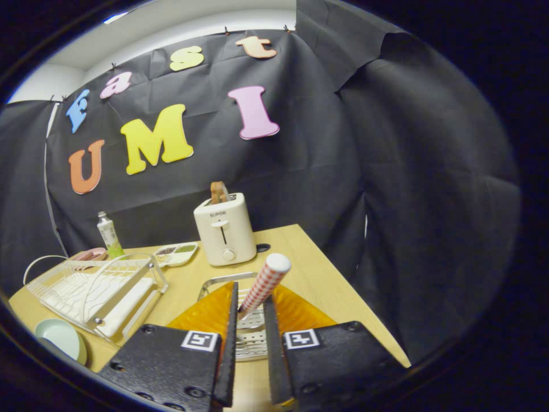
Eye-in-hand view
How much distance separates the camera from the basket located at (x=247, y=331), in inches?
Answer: 7.3
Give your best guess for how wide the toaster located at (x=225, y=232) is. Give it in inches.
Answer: 4.8
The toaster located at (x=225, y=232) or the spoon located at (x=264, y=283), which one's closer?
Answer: spoon
